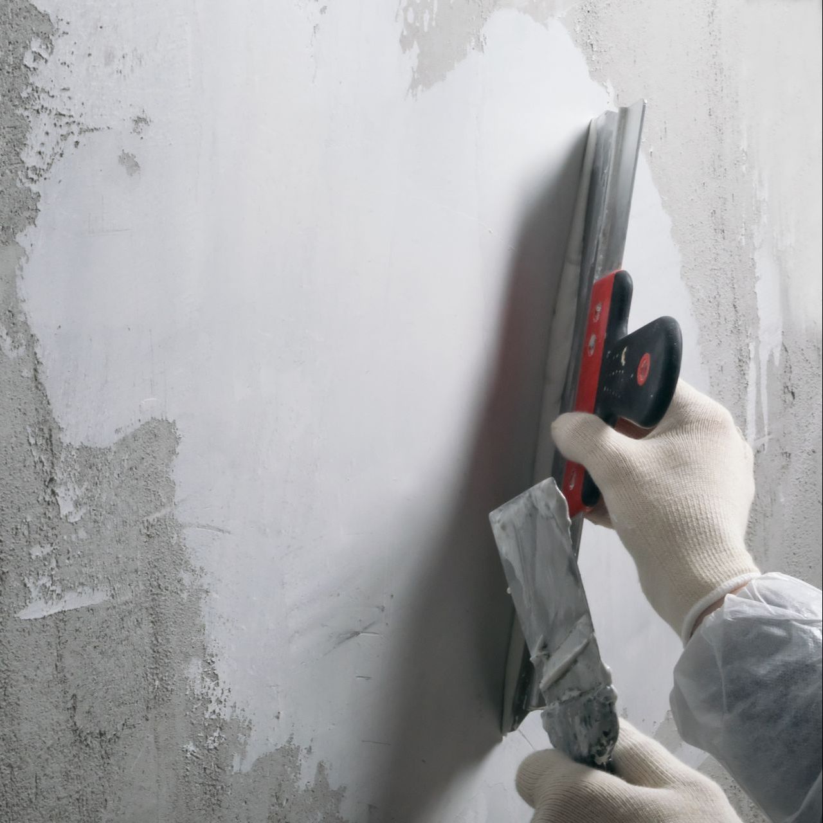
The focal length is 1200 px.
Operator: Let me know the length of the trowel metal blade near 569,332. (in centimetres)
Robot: 47.5
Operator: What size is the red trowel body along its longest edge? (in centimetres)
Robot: 16.0
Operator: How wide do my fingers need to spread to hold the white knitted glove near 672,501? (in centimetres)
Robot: 10.7
